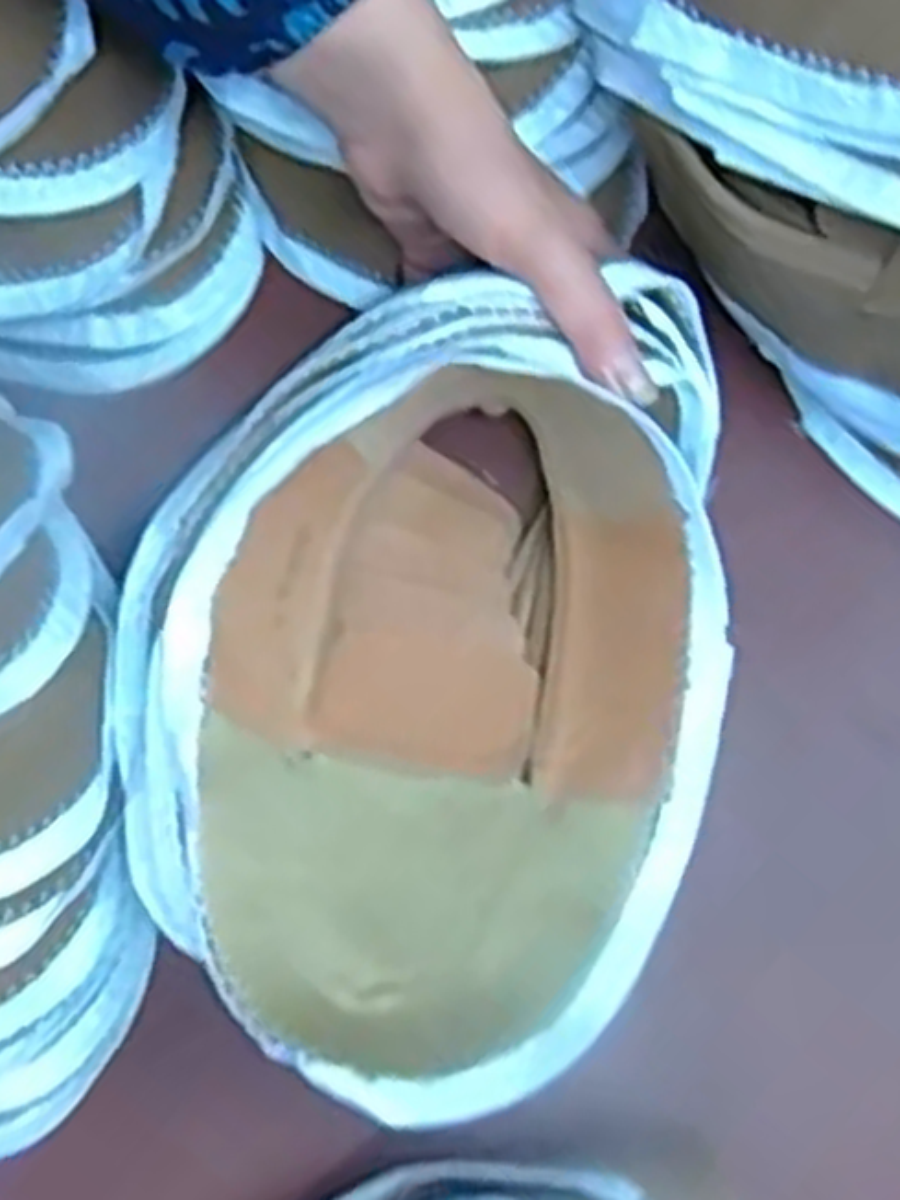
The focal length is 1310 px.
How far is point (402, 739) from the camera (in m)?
0.42
